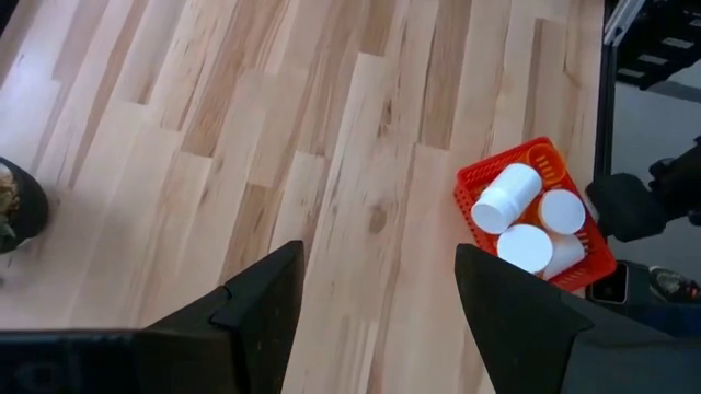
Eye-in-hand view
(1) Is the spot at pixel 377,218 more remote from the camera than the spot at pixel 283,301? (yes/no)
Solution: yes
(2) Is the spot at pixel 317,345 more remote from the camera than the spot at pixel 574,122? (yes/no)
Solution: no
(3) Is the spot at pixel 333,331 more remote from the camera than the spot at pixel 341,26? (yes/no)
Solution: no
(4) Tell me the distance from the viewpoint to the spot at pixel 161,35. Use centimeters.
Solution: 42.5
(5) How much distance lies between the spot at pixel 341,26 and the spot at pixel 333,331, point to point in centimeters?
Solution: 36.5
(6) Straight-line distance, the spot at pixel 161,35 to the spot at pixel 574,122 in centimeters?
Solution: 52.3
(7) How long would a straight line from the spot at pixel 283,301 to the spot at pixel 317,345 be in centimeters?
Solution: 31.4
